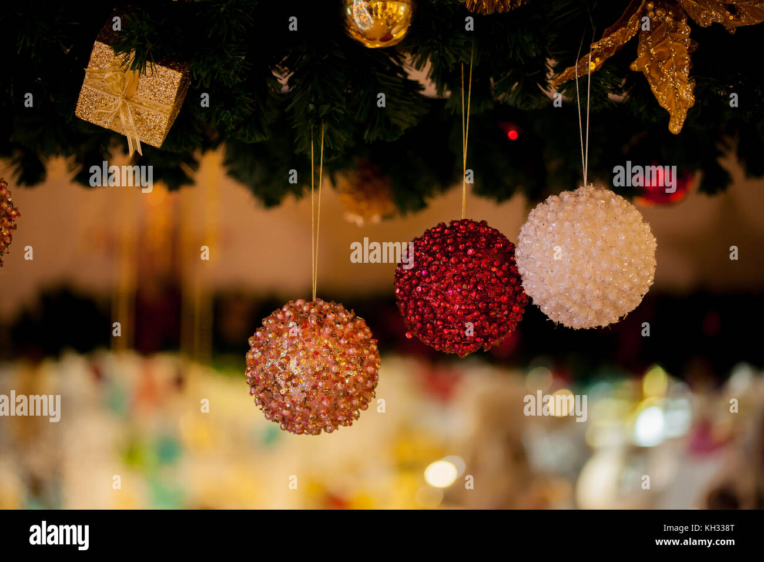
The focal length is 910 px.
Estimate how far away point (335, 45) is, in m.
0.510
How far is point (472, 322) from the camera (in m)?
0.529
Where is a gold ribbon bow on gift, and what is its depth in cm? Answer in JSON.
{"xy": [121, 99], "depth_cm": 51.6}
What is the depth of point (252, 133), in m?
0.531
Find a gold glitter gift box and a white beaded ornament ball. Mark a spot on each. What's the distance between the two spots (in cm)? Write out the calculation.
Gold glitter gift box: at (130, 94), depth ≈ 51.8 cm
White beaded ornament ball: at (585, 257), depth ≈ 48.7 cm
Offset in the image plane ≈ 26.8 cm
Depth offset = 51.8 − 48.7 = 3.1 cm
Distance = √(offset in the image plane² + depth offset²) = √(26.8² + 3.1²) = 27.0 cm
